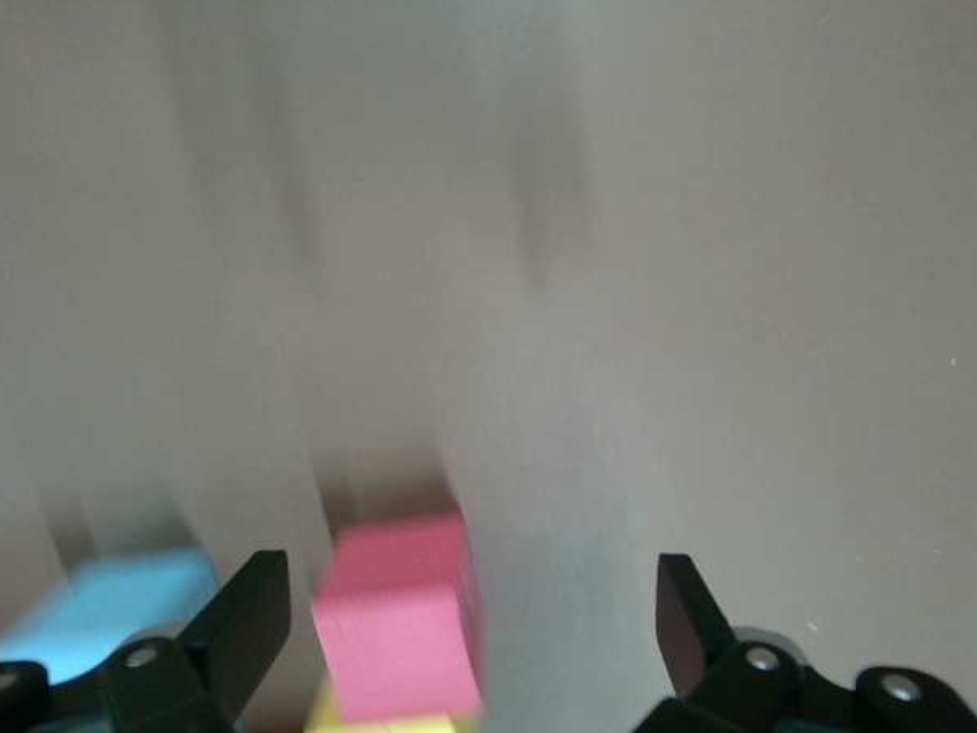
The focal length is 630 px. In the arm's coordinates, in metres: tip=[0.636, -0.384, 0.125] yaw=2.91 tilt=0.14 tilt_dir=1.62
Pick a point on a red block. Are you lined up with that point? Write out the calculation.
Red block: pixel (399, 612)
Spot straight below the gripper: (478, 424)
Gap right in the picture ≈ -0.031 m
Gap up in the picture ≈ -0.051 m
Picture right, in the arm's axes = (cos(yaw), sin(yaw)) = (cos(2.91), sin(2.91)) = (-0.973, 0.230)
Picture up, in the arm's axes = (-sin(yaw), cos(yaw)) = (-0.230, -0.973)
Move = gap right * picture right + gap up * picture up = -0.031 * (-0.973, 0.230) + (-0.051) * (-0.230, -0.973) = (0.042, 0.042) m
New position = tip + move = (0.636, -0.384) + (0.042, 0.042) = (0.678, -0.342) m
Distance to move = sqrt(0.042^2 + 0.042^2) = 0.059 m
Lined up (within 0.02 m)? 0.059 >= 0.02, so no
